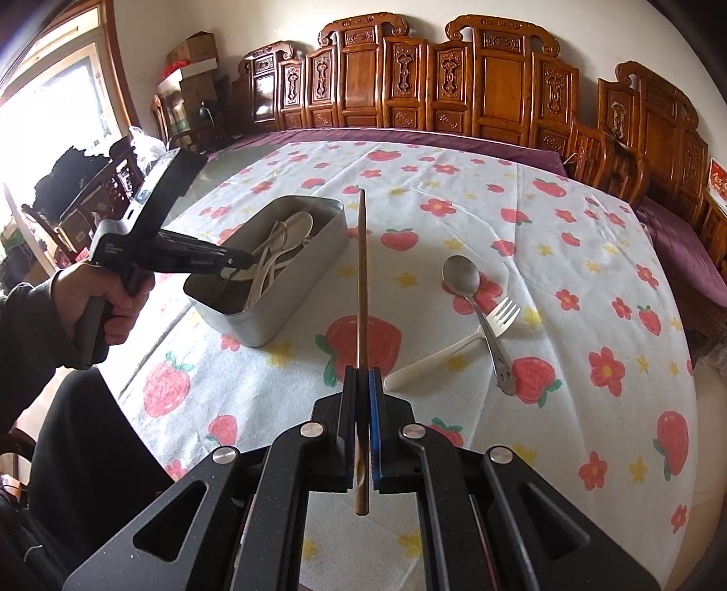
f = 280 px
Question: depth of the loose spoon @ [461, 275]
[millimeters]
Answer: 292

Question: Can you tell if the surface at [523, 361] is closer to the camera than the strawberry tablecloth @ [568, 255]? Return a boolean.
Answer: true

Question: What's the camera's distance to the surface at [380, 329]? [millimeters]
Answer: 272

